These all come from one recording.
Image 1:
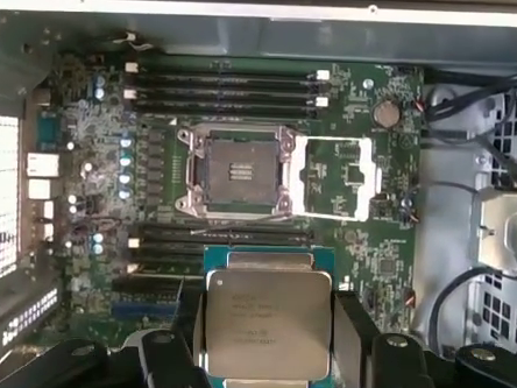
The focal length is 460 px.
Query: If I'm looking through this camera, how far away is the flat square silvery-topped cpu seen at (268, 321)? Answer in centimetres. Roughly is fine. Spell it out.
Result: sixteen centimetres
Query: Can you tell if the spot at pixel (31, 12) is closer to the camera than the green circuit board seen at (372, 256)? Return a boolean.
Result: true
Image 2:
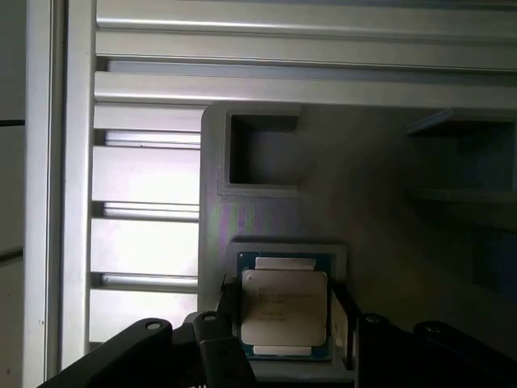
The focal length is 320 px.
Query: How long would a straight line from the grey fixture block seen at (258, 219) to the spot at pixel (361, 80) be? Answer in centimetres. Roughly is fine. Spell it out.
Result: nine centimetres
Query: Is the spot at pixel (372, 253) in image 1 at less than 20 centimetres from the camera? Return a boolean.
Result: false
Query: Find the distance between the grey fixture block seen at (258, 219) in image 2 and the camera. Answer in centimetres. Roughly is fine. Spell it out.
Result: seventeen centimetres
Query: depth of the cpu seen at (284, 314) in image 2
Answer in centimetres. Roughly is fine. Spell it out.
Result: sixteen centimetres
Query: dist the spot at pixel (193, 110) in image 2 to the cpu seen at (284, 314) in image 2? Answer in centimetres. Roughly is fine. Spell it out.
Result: twelve centimetres
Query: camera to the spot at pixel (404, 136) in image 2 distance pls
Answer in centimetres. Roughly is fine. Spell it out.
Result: seventeen centimetres
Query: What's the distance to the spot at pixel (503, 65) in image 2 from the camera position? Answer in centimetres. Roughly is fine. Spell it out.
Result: seventeen centimetres
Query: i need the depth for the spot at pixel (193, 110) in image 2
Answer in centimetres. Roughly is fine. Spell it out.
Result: seventeen centimetres
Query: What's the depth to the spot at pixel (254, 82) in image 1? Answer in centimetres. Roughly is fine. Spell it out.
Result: thirty-six centimetres
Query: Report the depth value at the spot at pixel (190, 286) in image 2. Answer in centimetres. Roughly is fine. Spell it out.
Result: eighteen centimetres
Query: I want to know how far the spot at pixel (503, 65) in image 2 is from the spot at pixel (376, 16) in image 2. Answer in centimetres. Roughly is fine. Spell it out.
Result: seven centimetres
